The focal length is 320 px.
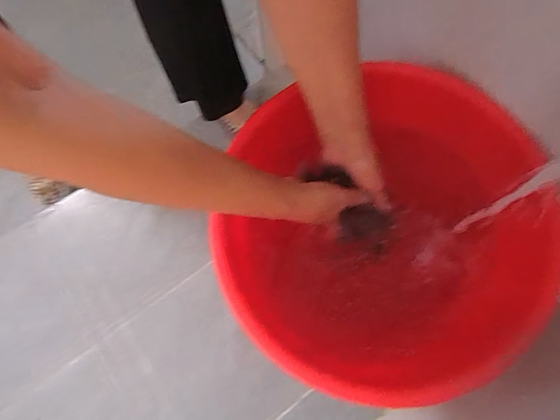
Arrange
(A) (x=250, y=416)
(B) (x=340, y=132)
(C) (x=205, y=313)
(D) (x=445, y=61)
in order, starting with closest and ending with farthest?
(B) (x=340, y=132)
(D) (x=445, y=61)
(A) (x=250, y=416)
(C) (x=205, y=313)

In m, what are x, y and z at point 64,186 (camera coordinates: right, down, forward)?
(-0.515, -0.058, 0.813)

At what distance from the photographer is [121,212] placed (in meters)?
0.694

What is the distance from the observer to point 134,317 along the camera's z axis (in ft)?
2.136

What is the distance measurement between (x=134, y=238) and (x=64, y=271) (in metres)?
0.149

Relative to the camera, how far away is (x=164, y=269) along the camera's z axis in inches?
26.85

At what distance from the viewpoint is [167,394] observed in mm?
619

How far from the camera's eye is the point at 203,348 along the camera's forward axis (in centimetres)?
64.3

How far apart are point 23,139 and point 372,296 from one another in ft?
1.198

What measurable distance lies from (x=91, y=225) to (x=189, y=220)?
0.200 metres

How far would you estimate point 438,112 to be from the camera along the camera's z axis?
42.7cm

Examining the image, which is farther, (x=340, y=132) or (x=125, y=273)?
(x=125, y=273)

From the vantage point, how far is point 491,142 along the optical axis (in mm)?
373

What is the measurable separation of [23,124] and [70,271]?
586 mm

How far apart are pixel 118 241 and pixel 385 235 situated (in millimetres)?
539

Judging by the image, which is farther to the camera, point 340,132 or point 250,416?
point 250,416

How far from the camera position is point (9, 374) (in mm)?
651

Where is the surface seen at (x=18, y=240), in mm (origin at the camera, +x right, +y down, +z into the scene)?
(-559, 64, 735)

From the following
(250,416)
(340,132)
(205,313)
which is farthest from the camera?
(205,313)

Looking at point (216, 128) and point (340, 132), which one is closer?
point (340, 132)

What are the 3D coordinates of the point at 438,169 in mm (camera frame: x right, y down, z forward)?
(226, -58, 443)

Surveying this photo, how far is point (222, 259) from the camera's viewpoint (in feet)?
1.065
